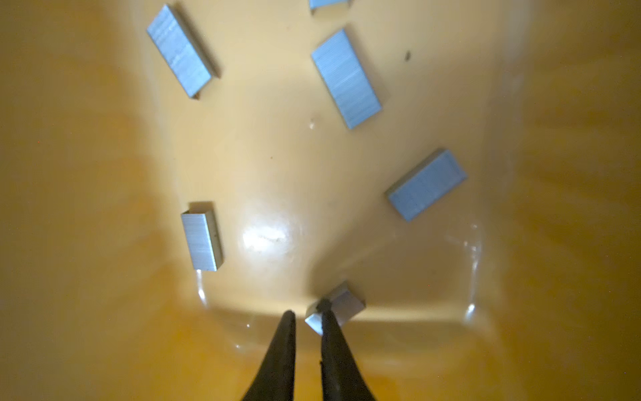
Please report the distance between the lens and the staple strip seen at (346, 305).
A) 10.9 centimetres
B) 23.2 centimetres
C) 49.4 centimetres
A) 10.9 centimetres

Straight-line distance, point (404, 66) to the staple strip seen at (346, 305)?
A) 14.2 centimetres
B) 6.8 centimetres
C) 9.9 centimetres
C) 9.9 centimetres

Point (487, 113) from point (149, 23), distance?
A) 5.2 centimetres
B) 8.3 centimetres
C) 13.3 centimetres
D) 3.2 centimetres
C) 13.3 centimetres

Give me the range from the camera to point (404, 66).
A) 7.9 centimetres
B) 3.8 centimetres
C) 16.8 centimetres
A) 7.9 centimetres

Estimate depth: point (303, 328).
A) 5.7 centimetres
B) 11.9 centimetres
B) 11.9 centimetres

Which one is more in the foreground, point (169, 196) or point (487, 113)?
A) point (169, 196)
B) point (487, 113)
B) point (487, 113)

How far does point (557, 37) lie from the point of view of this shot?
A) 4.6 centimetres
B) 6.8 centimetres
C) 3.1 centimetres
B) 6.8 centimetres

